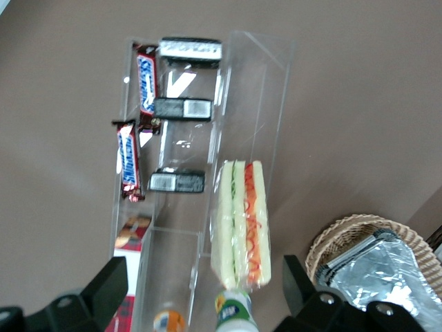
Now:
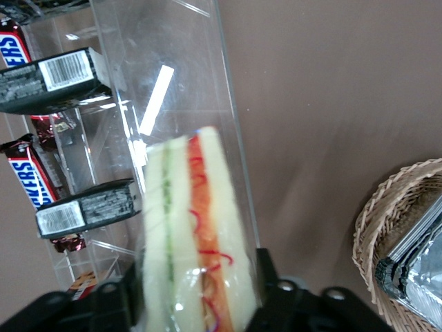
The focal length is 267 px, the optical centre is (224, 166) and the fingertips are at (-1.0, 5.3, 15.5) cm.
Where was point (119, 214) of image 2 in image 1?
[194, 190]
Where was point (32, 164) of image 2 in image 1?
[131, 139]
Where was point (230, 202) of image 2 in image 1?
[264, 201]
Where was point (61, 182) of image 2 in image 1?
[140, 154]
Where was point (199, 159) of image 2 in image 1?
[251, 176]
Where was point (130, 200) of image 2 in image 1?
[203, 184]
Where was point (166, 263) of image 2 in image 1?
[231, 220]
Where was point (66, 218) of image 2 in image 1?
[166, 183]
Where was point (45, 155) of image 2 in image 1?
[138, 135]
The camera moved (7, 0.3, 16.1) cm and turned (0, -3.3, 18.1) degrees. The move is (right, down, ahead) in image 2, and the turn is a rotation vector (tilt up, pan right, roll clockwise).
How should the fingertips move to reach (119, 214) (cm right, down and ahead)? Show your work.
Match in image 1: (194, 190)
Lens distortion: small
Without the rotation = (194, 190) rotated by (0, 3.3, -18.1) degrees = (218, 196)
Disparity in x = 218 − 119 = 99 px
Pixels from centre = 218 − 224 = -6 px
Depth = (focal length × move right − pixels from centre × move ahead) ÷ disparity = (267 × 7 − (-6) × 16.1) ÷ 99 = (1869 − (-96.6)) ÷ 99 = 1965.6 ÷ 99 = 19.9 cm
Right of the camera = (x − centre x) × depth ÷ focal length = (119 − 224) × 19.9 ÷ 267 = -7.8 cm
Down from the camera = (y − centre y) × depth ÷ focal length = (214 − 166) × 19.9 ÷ 267 = 3.6 cm
Offset = (right, down, depth) − fingertips = (-7.8, 3.6, 19.9) − (-1.0, 5.3, 15.5) = (-6.8, -1.7, 4.4) cm
Between the fingers? no
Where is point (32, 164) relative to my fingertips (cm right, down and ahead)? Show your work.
Match in image 1: (131, 139)
Lens distortion: small
Without the rotation = (131, 139) rotated by (0, 3.3, -18.1) degrees = (144, 167)
Disparity in x = 144 − 32 = 112 px
Pixels from centre = 144 − 224 = -80 px
Depth = (focal length × move right − pixels from centre × move ahead) ÷ disparity = (267 × 7 − (-80) × 16.1) ÷ 112 = (1869 − (-1288)) ÷ 112 = 3157 ÷ 112 = 28.2 cm
Right of the camera ≈ -20.5 cm
Down from the camera ≈ -0.2 cm
Offset = (right, down, depth) − fingertips = (-20.5, -0.2, 28.2) − (-1.0, 5.3, 15.5) = (-19.5, -5.5, 12.7) cm
Between the fingers? no
